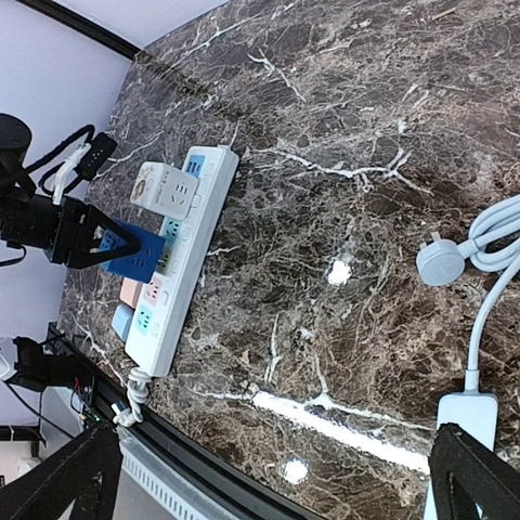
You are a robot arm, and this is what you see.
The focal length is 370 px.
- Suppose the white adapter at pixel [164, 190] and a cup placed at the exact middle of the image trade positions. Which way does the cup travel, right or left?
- left
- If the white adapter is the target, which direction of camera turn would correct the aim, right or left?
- left
